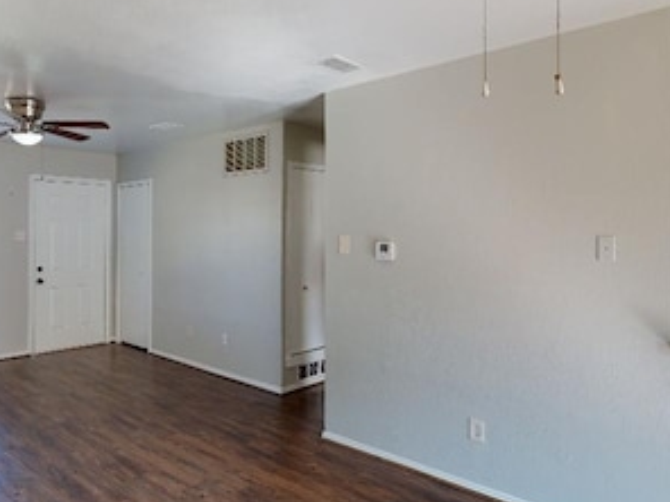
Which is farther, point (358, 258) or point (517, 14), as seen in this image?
point (358, 258)

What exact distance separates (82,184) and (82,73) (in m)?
3.49

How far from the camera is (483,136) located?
326 centimetres

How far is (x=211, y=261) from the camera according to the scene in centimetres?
576

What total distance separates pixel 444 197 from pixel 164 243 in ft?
12.8

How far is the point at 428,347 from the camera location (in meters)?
3.48

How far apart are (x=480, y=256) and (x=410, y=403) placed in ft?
3.37

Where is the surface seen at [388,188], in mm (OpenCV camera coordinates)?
(321, -393, 3688)

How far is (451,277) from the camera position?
339cm

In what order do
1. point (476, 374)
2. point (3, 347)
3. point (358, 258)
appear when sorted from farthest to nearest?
point (3, 347) > point (358, 258) > point (476, 374)

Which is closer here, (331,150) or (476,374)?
(476,374)

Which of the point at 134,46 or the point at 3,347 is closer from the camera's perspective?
the point at 134,46

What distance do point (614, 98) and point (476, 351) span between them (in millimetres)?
1458

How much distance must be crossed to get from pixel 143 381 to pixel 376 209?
10.0 feet

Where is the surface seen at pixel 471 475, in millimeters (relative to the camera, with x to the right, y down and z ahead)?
(776, 1314, 3275)

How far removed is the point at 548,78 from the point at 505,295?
3.74 feet

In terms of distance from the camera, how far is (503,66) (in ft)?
10.4

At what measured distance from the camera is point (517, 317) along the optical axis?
3.13 metres

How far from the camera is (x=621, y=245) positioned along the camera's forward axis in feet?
9.25

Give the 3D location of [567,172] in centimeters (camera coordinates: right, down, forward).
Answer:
(114, -38, 298)

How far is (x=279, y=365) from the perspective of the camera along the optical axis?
16.6 ft

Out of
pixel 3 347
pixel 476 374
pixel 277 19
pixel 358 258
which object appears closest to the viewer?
pixel 277 19

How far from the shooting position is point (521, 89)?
3.12 metres
